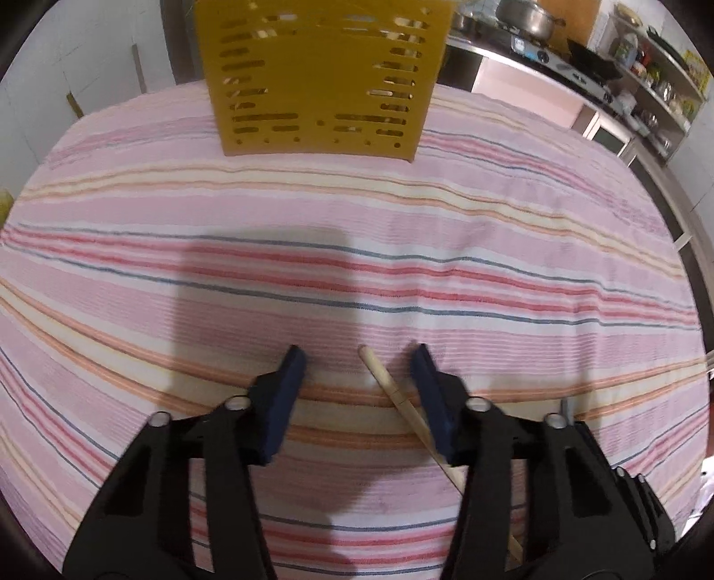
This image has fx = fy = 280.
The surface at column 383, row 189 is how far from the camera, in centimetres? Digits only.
17.4
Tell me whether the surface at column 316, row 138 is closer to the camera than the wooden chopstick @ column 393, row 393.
no
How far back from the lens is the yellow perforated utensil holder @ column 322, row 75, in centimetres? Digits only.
13.5
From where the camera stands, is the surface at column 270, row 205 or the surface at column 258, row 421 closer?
surface at column 258, row 421
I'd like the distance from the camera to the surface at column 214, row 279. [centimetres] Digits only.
13.5
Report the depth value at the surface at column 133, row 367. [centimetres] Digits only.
10.7
